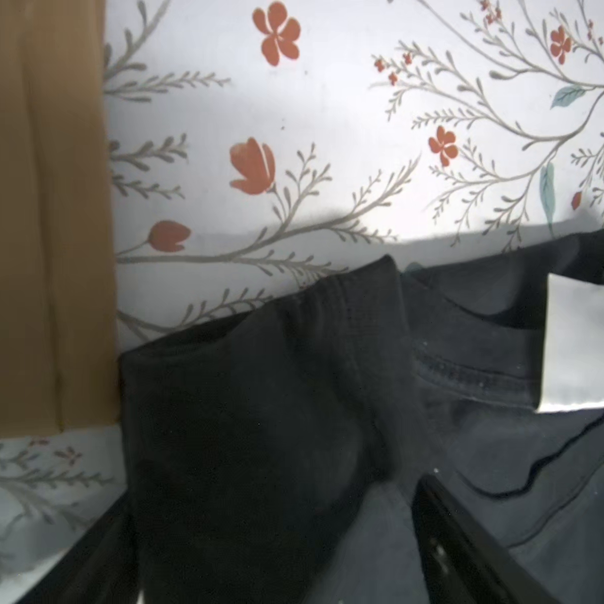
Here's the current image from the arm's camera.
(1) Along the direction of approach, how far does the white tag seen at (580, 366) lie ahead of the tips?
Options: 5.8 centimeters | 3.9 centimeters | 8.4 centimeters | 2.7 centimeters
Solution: 3.9 centimeters
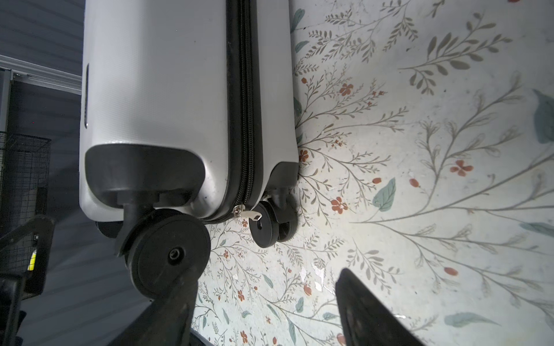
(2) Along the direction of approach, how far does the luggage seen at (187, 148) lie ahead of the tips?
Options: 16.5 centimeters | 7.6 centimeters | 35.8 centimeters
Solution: 7.6 centimeters
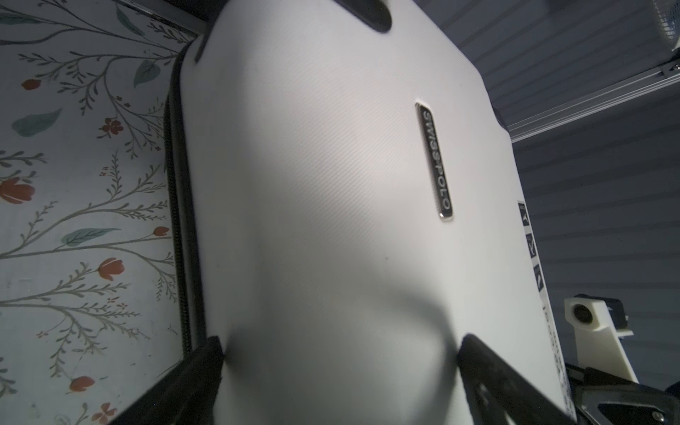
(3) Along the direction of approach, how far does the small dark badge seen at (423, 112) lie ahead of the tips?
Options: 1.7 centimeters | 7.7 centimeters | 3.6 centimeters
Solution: 7.7 centimeters
